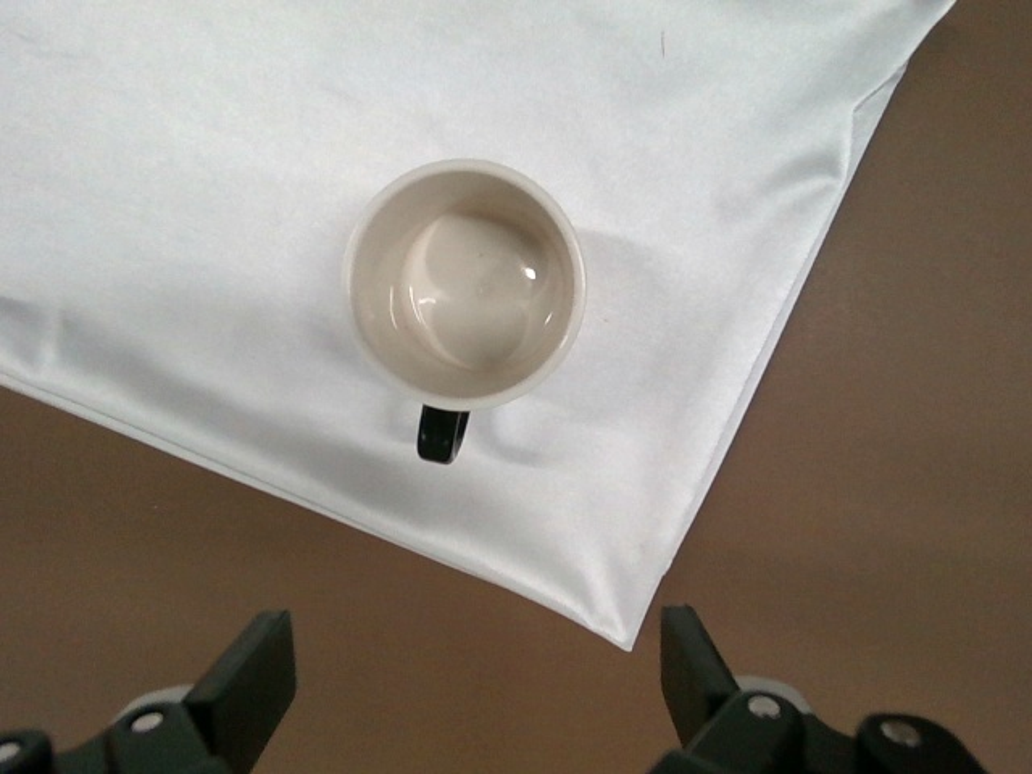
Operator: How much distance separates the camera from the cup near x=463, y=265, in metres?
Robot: 0.320 metres
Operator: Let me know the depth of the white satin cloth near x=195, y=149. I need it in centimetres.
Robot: 31.9 centimetres
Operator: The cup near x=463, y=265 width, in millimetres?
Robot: 97 millimetres
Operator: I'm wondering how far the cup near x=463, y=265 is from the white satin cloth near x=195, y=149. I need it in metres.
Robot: 0.151 metres
